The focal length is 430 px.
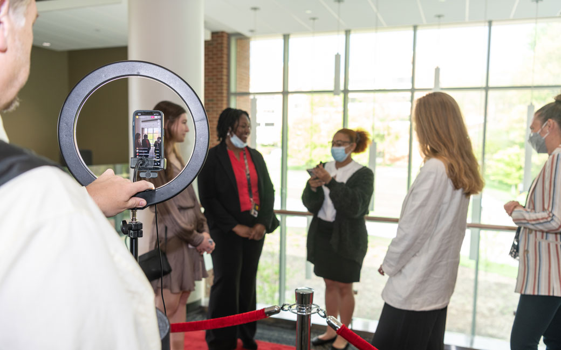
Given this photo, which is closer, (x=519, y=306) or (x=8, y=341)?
(x=8, y=341)

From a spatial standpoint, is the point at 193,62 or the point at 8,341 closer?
the point at 8,341

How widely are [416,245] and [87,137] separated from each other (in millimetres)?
9311

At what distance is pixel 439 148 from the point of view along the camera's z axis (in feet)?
5.97

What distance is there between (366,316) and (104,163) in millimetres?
7611

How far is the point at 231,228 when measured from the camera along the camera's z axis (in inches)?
107

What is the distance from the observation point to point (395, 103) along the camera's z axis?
7.54 metres

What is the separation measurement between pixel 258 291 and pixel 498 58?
556 centimetres

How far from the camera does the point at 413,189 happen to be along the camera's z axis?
6.01 ft

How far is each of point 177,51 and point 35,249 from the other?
11.4ft

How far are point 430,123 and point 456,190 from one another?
12.0 inches

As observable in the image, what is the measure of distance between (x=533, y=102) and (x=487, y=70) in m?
0.88

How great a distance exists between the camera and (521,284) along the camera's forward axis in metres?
2.04

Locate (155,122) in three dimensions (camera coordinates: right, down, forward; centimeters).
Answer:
(-31, -13, 106)

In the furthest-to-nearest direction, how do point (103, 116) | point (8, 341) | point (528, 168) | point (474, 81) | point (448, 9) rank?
point (103, 116)
point (474, 81)
point (448, 9)
point (528, 168)
point (8, 341)

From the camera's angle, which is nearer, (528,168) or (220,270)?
(220,270)

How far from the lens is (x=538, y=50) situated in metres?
6.82

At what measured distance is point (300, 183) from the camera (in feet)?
26.2

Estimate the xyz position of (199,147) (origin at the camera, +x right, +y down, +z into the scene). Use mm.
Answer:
(-197, -66, 1042)

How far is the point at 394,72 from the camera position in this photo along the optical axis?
751cm

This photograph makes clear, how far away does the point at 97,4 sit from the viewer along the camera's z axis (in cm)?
577

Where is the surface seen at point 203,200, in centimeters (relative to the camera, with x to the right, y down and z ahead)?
(-50, 17, 280)

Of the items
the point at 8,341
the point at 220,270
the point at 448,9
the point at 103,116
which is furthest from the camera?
the point at 103,116
